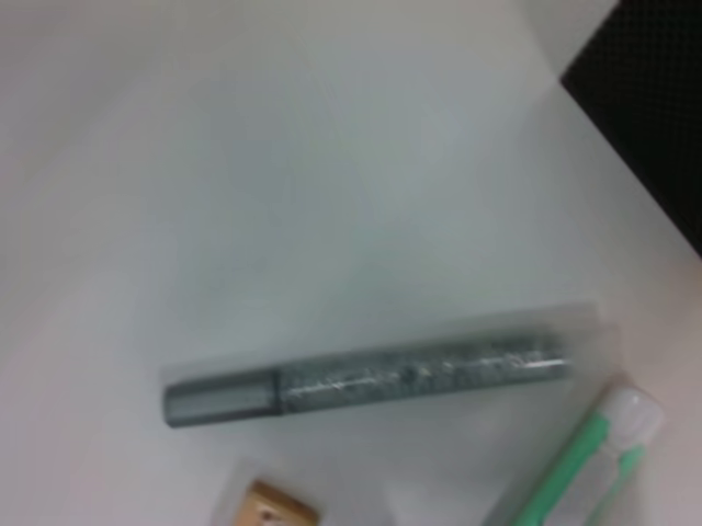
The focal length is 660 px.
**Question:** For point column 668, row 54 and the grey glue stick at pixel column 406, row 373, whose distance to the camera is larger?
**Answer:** The grey glue stick at pixel column 406, row 373

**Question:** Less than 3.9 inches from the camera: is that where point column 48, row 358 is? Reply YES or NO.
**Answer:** NO

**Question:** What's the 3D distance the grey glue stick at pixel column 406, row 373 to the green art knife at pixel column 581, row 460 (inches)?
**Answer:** 2.1 inches

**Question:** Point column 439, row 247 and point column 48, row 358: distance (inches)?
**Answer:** 4.8 inches

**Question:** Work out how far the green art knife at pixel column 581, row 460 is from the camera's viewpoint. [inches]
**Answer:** 7.2 inches

